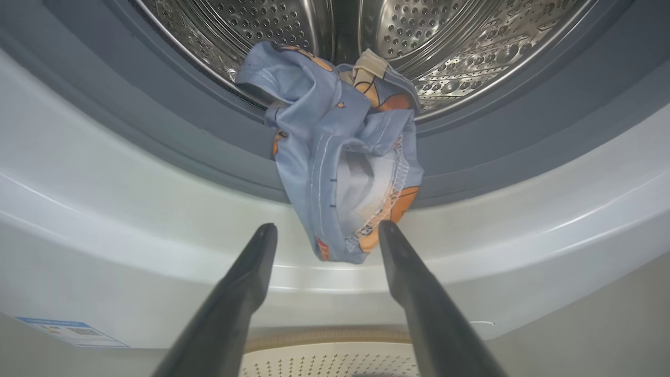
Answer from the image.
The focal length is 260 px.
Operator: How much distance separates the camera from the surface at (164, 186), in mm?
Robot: Estimated at 137 millimeters.
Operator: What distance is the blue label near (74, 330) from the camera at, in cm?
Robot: Its depth is about 23.5 centimeters.
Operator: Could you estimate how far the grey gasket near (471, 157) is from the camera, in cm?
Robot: The grey gasket near (471, 157) sits about 14.8 centimeters away.
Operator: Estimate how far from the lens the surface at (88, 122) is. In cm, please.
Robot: It's 10.7 centimeters away.
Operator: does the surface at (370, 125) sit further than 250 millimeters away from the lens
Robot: No.
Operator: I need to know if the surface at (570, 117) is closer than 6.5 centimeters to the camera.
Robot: No.
